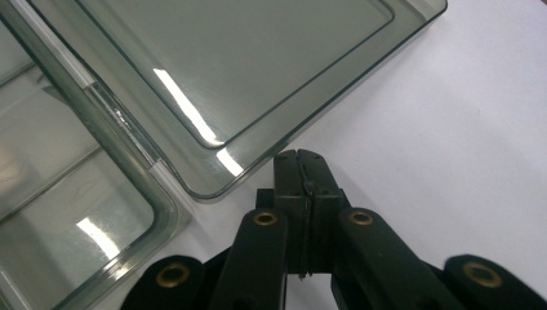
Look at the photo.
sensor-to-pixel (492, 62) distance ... 0.13 m
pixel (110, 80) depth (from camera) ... 0.11 m
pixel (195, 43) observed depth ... 0.12 m
